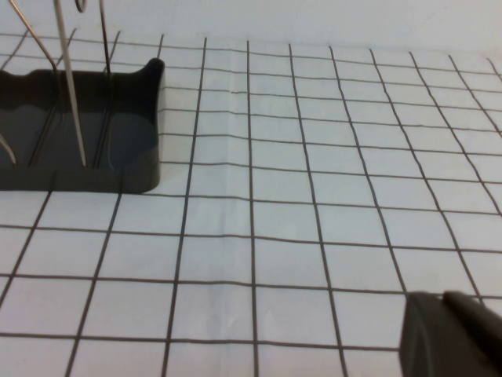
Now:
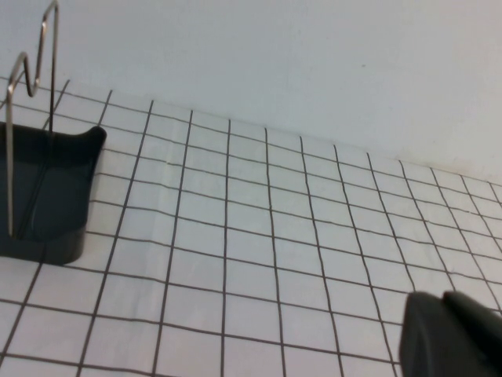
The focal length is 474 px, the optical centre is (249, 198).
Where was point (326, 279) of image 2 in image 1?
[428, 180]
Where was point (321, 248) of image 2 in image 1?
[415, 151]
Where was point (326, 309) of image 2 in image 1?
[434, 209]
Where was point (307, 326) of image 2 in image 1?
[415, 227]
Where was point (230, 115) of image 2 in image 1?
[288, 39]
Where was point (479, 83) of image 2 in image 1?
out of view
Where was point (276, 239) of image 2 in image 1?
[362, 147]
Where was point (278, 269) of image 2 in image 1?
[371, 176]
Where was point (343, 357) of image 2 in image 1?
[464, 253]
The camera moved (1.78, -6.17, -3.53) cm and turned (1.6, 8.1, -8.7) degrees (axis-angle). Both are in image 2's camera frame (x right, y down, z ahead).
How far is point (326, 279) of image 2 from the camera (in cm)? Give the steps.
Match in image 1: (428, 180)
Lens distortion: small
With the camera's turn undone = (428, 180) rotated by (-1.6, -8.1, 8.7) degrees = (355, 215)
Shift in y = 215 − 279 = -64 px
Pixels from centre = 215 − 198 = 17 px
Depth = (focal length × move down − pixels from centre × move ahead) / shift = (474 × (-6.17) − 17 × (-3.53)) / (-64) = (-2924.58 − (-60.01)) / (-64) = -2864.57 / (-64) = 44.8 cm
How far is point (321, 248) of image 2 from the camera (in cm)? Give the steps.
Match in image 1: (415, 151)
Lens distortion: small
With the camera's turn undone = (415, 151) rotated by (-1.6, -8.1, 8.7) degrees = (347, 186)
Shift in y = 186 − 248 = -62 px
Pixels from centre = 186 − 198 = -12 px
Depth = (focal length × move down − pixels from centre × move ahead) / shift = (474 × (-6.17) − (-12) × (-3.53)) / (-62) = (-2924.58 − 42.36) / (-62) = -2966.94 / (-62) = 47.9 cm
